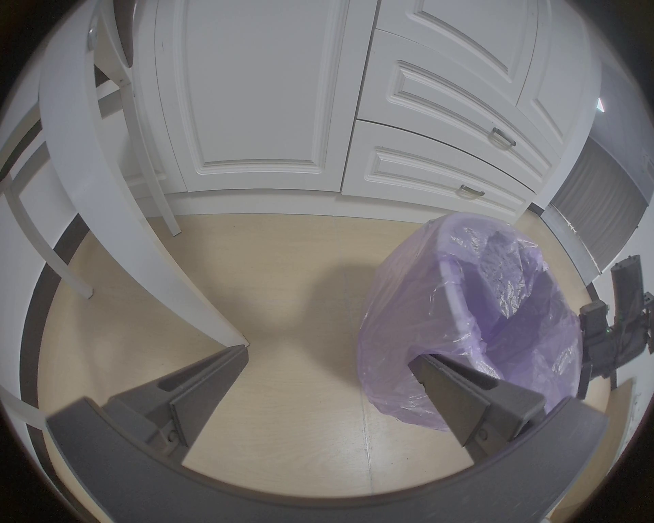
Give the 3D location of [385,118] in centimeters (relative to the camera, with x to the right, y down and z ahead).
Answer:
(11.7, -29.0, 28.4)

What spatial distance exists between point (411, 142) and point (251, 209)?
1.424 ft

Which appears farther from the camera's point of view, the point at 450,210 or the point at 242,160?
the point at 450,210

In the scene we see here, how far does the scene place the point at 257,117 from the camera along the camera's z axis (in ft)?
0.879

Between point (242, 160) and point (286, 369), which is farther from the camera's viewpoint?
point (242, 160)

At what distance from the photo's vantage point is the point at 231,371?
2.86 inches

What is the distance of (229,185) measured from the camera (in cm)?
37.8

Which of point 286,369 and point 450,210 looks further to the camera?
point 450,210

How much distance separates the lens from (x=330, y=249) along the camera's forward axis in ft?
1.385

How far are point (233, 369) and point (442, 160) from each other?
53.6 centimetres

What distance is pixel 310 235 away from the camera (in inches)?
17.35

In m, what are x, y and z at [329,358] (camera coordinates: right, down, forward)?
(0.004, 0.162, 0.276)

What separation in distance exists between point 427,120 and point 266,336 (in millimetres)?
538

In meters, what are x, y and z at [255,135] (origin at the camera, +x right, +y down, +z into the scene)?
(-0.146, -0.258, 0.297)

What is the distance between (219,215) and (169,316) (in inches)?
11.98

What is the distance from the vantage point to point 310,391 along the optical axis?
0.789 feet

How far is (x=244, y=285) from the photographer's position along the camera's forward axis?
1.103 feet

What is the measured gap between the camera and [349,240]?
1.467ft

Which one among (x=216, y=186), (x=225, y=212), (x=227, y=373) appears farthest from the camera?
(x=225, y=212)

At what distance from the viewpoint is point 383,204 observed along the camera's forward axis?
1.544 ft

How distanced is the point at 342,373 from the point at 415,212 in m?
0.481

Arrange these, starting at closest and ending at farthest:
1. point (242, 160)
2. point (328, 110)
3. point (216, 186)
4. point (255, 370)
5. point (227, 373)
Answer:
point (227, 373) → point (255, 370) → point (328, 110) → point (242, 160) → point (216, 186)

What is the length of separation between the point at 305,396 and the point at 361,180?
18.03 inches
